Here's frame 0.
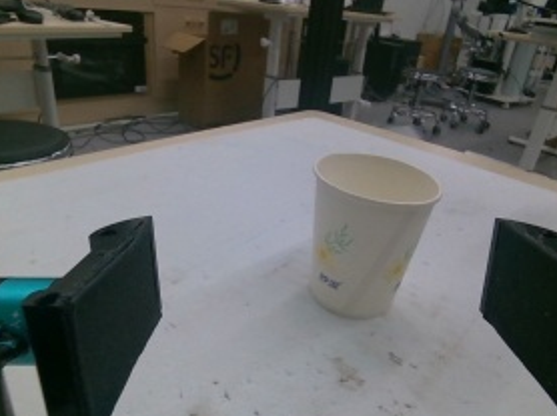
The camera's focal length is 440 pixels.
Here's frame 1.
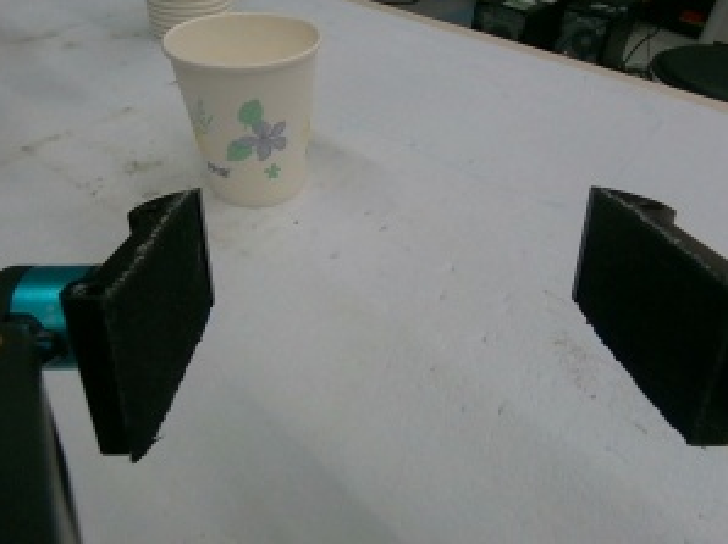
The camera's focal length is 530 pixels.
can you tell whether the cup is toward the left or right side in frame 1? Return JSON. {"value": "left"}
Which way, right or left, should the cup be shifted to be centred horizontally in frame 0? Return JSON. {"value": "left"}
